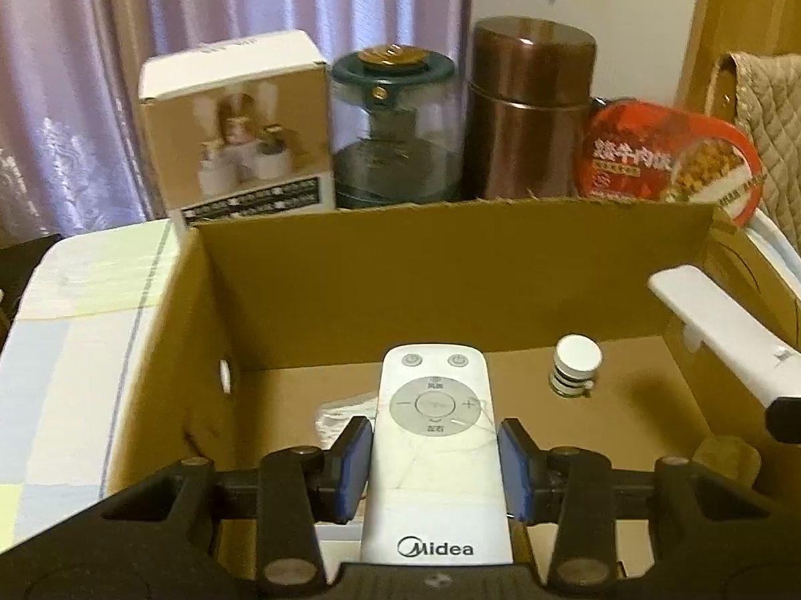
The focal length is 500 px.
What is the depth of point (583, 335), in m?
0.361
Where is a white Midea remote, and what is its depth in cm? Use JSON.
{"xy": [437, 451], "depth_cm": 13.5}
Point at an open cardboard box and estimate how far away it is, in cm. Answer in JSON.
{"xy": [450, 255], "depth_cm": 29.1}
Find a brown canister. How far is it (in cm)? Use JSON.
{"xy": [531, 108], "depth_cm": 38.1}
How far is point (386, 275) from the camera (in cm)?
29.4
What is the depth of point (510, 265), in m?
0.303
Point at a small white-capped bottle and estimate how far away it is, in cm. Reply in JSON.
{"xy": [575, 366], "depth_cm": 31.3}
